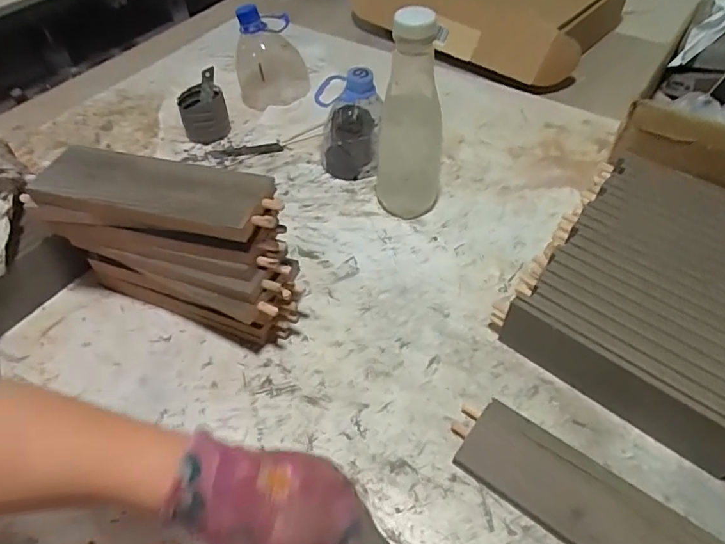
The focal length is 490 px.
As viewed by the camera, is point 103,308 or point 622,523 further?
point 103,308

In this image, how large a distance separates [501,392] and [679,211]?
253mm

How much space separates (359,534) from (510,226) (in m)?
0.395

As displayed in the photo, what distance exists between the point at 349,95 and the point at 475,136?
0.196 meters

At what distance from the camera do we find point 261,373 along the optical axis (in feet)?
1.539

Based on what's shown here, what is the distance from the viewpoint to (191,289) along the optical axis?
1.485ft

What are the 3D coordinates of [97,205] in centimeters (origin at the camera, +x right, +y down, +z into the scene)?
(-22.4, -5.7, 41.1)

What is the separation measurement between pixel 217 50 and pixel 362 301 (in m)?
0.595

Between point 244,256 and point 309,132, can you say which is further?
point 309,132

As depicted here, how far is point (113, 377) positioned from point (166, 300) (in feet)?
0.295

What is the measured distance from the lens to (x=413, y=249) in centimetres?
55.8

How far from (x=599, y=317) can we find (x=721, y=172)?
23.8 centimetres

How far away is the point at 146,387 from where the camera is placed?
0.464 m

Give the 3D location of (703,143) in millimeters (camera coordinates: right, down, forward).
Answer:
(346, -130, 496)

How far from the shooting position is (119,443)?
0.283m

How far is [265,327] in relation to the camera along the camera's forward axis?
0.475 metres

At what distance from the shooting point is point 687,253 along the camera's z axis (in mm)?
455

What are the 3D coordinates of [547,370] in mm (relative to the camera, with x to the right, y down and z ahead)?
(173, 92, 457)

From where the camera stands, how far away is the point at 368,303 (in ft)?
1.689

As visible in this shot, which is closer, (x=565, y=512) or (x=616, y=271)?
(x=565, y=512)

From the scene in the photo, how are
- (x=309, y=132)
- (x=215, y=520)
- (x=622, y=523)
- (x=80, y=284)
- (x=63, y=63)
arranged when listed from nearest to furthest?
(x=215, y=520) → (x=622, y=523) → (x=80, y=284) → (x=309, y=132) → (x=63, y=63)

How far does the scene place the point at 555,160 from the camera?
0.639 meters

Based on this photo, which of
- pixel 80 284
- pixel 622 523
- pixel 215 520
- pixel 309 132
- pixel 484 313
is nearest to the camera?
pixel 215 520
